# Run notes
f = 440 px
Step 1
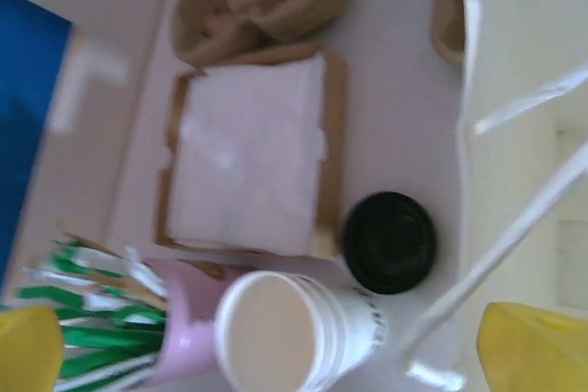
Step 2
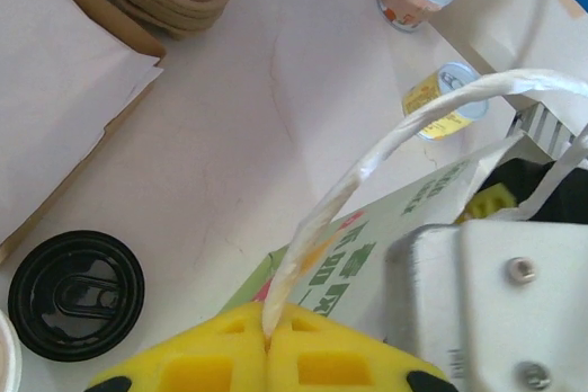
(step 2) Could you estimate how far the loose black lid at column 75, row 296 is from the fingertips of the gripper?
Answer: About 27.5 centimeters.
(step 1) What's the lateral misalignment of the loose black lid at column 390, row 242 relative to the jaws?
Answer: 11.3 centimeters to the right.
